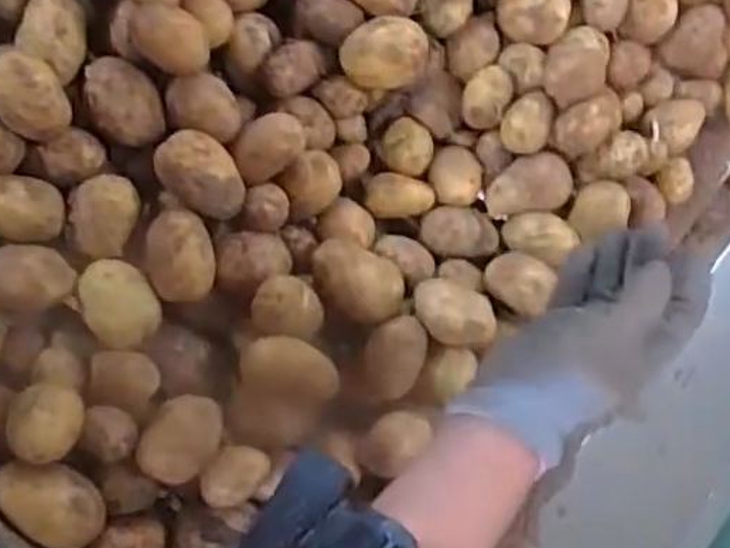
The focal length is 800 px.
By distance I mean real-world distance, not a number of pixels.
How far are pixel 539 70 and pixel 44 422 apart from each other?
1.280 ft

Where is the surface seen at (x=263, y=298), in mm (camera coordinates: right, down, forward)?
(-60, 14, 480)

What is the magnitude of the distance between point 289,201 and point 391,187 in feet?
0.24

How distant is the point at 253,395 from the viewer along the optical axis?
0.51 m

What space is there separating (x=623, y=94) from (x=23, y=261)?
0.44 metres

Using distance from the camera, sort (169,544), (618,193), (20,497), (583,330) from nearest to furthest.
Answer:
1. (583,330)
2. (20,497)
3. (169,544)
4. (618,193)

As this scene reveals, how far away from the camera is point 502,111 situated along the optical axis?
0.55 metres

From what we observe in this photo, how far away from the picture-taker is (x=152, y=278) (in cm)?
48.3

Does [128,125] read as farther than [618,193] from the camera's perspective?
No

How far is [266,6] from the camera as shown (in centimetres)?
55.6

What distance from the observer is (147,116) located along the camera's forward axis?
50.0 centimetres

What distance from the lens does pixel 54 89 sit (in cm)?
46.4

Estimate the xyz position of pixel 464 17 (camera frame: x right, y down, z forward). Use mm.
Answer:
(70, -179, 559)

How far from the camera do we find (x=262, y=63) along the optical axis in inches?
21.40

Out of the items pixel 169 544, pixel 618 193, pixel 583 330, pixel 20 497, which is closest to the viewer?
pixel 583 330

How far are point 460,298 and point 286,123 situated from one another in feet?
0.51

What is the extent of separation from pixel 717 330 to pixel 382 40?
1.184 feet

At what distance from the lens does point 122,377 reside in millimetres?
473

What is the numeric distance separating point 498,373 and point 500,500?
62 mm

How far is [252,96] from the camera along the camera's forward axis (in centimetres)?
56.7

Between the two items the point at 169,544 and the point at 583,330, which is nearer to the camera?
the point at 583,330

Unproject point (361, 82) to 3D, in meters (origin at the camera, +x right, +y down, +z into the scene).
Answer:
(-0.002, -0.127, 0.533)
